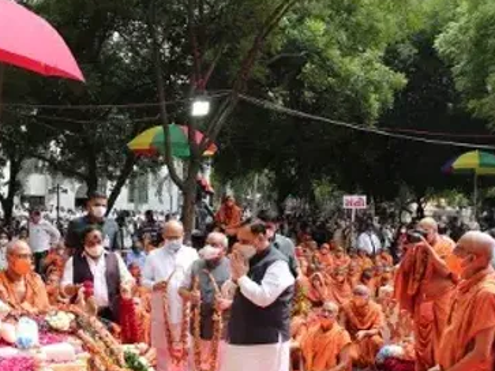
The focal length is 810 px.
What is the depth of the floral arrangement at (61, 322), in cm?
755.5
